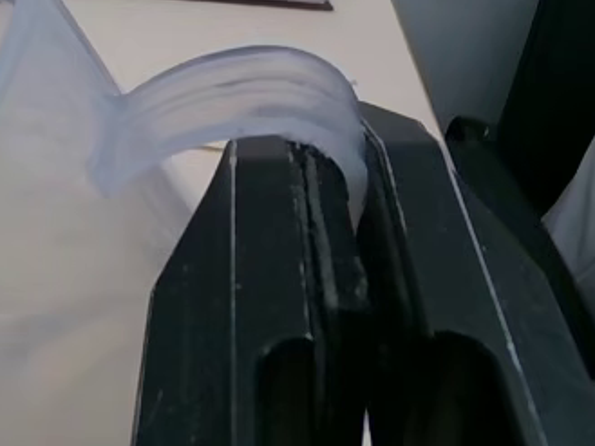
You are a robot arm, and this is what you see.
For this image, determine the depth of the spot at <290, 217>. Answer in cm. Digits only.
6.6
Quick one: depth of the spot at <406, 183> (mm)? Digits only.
70
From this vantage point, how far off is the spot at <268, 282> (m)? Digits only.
0.062
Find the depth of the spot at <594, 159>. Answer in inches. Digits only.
22.3
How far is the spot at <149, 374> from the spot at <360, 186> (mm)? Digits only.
29
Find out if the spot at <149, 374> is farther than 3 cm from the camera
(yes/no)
yes
